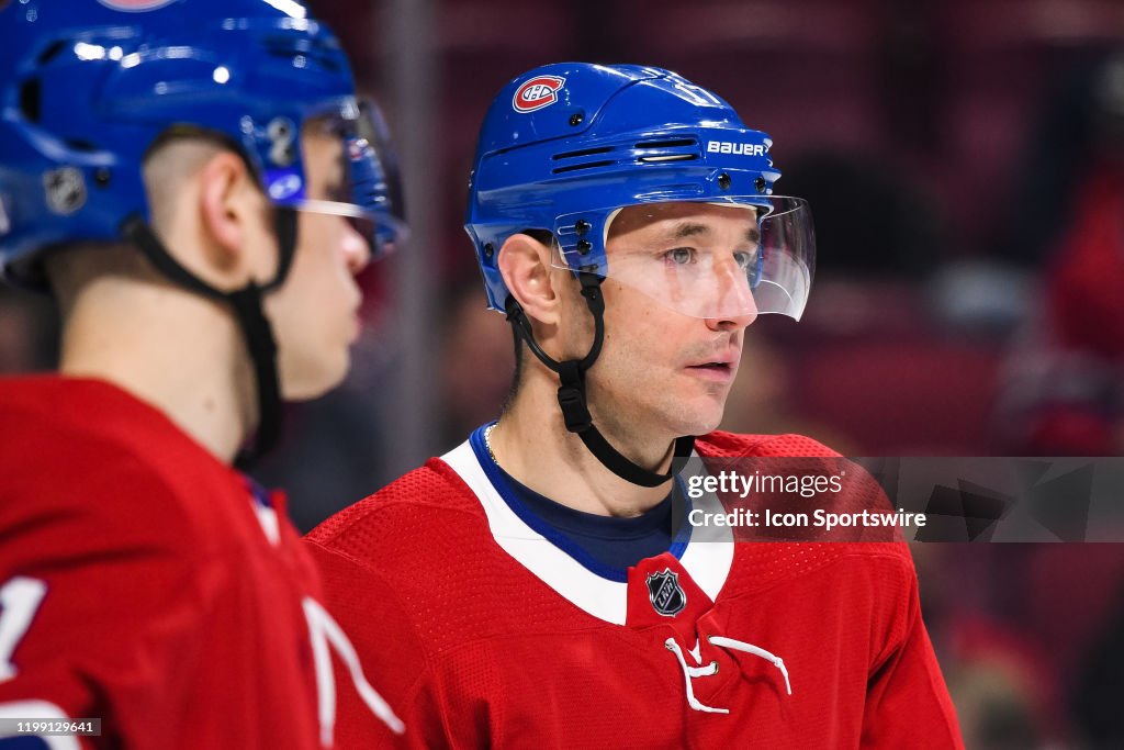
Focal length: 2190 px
The blue hockey helmet at (624, 165) is how far from the chin strap buckle at (573, 396)?
A: 0.6 feet B: 0.4 feet
=> A: 0.6 feet
Please estimate the real-world length of the chin strap buckle at (573, 396), taking its longest visible dimension.
A: 0.4 feet B: 0.1 feet C: 0.2 feet D: 0.9 feet
=> C: 0.2 feet
In this picture, how far from the camera is the blue hockey helmet at (624, 165)?
A: 5.3 feet B: 9.7 feet
=> A: 5.3 feet
What's the distance from my viewpoint to the clear plastic visor at (714, 254)?
A: 5.5 feet B: 11.8 feet
=> A: 5.5 feet
